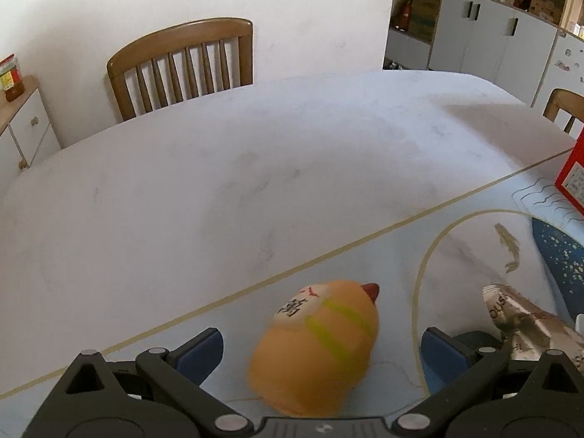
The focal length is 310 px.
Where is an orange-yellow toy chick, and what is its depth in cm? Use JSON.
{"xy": [313, 349], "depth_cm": 12.2}
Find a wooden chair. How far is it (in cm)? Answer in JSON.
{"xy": [180, 63], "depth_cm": 74.8}
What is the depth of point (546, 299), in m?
0.198
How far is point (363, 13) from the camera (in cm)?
91.9
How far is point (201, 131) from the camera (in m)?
0.299
